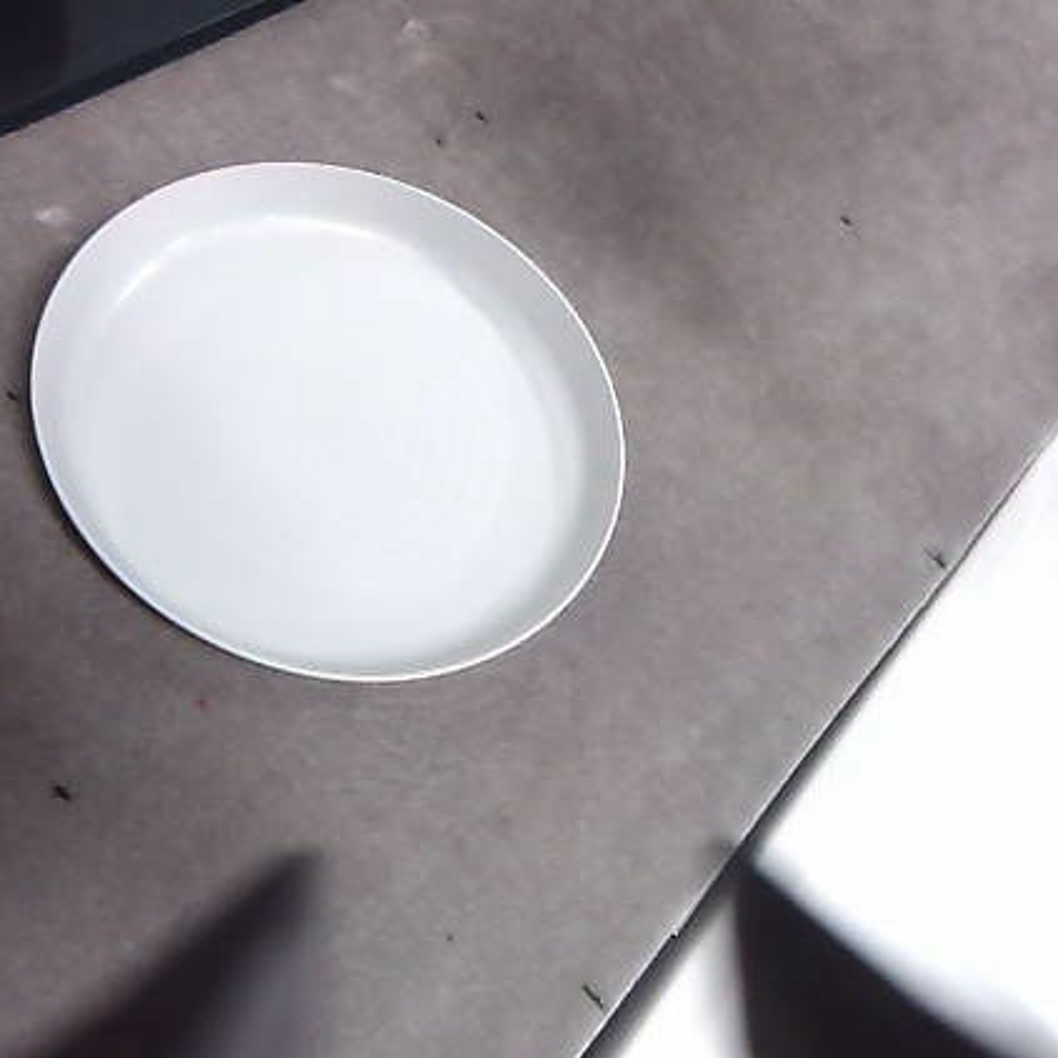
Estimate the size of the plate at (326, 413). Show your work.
Real size ~ 18.7 cm
Edges: (55, 286), (600, 559)
Apparent size = sqrt((600 - 55)**2 + (559 - 286)**2) = 610 px
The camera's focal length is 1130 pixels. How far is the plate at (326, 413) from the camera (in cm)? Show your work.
Depth = focal length * real size / apparent size = 1130 * 18.7 / 610 = 34.6 cm
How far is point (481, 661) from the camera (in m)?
0.347
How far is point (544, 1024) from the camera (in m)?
0.324
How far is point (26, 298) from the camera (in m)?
0.355
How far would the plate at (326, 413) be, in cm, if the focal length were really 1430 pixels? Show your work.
Depth = focal length * real size / apparent size = 1430 * 18.7 / 610 = 43.8 cm
